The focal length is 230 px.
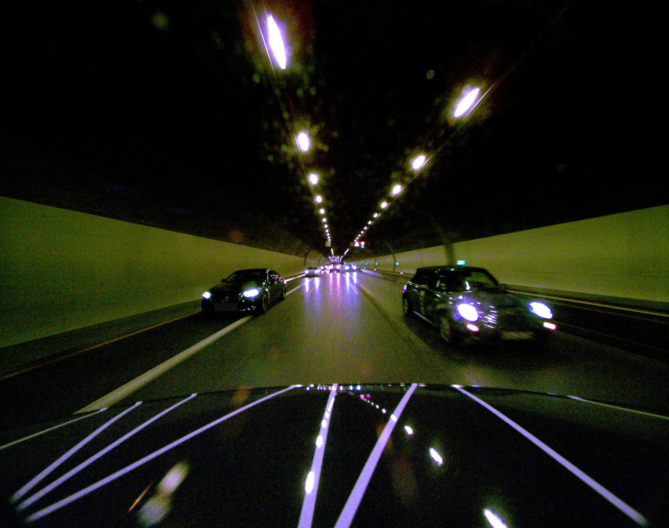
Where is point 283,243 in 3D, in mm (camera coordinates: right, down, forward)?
(-5967, -2632, 26710)

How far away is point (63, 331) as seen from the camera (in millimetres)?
5550

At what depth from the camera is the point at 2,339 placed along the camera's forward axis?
15.0ft

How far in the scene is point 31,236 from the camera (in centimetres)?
519

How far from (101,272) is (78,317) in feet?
4.63

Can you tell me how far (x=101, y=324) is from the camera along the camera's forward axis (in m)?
6.44

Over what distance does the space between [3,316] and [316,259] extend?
238 ft

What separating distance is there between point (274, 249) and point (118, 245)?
17196mm

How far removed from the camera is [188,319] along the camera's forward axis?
7.91 metres

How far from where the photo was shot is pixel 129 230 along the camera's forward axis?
7529 millimetres

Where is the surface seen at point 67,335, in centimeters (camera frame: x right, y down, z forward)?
(-640, 163, 560)

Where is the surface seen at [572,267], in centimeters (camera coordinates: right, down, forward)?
(1007, 5, 999)

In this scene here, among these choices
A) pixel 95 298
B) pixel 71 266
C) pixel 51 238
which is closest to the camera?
pixel 51 238

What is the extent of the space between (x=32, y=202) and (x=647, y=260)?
55.3ft

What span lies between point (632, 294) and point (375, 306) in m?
8.53

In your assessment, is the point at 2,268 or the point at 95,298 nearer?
the point at 2,268

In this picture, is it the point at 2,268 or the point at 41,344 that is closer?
the point at 2,268

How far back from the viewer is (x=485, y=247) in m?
15.8

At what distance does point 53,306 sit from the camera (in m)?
5.54

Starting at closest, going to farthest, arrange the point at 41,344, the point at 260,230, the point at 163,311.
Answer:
the point at 41,344 → the point at 163,311 → the point at 260,230

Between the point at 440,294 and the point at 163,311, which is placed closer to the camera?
the point at 440,294

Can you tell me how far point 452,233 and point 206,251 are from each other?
17715mm

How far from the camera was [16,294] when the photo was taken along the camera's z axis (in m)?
4.96
